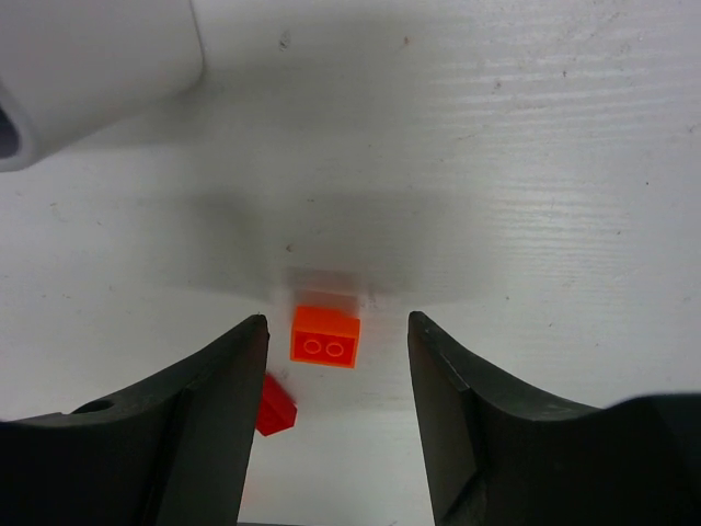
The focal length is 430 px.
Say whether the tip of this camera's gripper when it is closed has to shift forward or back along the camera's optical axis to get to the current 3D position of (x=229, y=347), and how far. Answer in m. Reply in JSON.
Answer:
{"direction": "back", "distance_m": 0.040}

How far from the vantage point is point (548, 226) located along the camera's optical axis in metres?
0.14

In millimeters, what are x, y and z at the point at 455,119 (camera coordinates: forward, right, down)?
(125, 30, -42)

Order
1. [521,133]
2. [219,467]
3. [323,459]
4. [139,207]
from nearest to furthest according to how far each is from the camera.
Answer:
[219,467]
[521,133]
[139,207]
[323,459]

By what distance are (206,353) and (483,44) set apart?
10.8 centimetres

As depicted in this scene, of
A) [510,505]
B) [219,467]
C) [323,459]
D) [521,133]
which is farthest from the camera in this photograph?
[323,459]

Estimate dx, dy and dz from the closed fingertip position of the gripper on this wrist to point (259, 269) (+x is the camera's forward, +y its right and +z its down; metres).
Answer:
(0.006, -0.028, -0.018)

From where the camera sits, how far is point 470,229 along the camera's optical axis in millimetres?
142

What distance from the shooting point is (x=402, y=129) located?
0.13 meters

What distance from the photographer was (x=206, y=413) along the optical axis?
0.285ft

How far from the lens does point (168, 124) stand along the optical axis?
0.13 meters

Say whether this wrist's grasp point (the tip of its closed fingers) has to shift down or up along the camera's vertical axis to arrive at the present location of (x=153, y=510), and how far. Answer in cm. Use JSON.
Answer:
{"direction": "down", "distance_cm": 2.0}

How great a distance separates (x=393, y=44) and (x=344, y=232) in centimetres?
5.9

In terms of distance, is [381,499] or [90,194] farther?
[381,499]

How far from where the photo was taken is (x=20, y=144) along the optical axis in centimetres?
6.2

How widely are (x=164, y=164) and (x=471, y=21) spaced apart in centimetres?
10.0

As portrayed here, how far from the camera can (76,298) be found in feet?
0.55

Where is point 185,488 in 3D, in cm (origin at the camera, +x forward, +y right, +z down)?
(7.6, -3.0, 3.9)

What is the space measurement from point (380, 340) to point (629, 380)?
10.1cm

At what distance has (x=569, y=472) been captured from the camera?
4.5 centimetres

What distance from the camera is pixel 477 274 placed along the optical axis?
15.1 cm

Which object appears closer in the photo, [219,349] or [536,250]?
[219,349]

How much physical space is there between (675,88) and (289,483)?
0.23m

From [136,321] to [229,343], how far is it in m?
0.08

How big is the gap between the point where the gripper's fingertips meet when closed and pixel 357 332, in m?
0.009

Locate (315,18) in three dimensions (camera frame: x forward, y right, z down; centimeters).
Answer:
(11.4, -1.0, -6.6)

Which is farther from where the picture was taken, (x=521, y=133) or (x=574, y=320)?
(x=574, y=320)
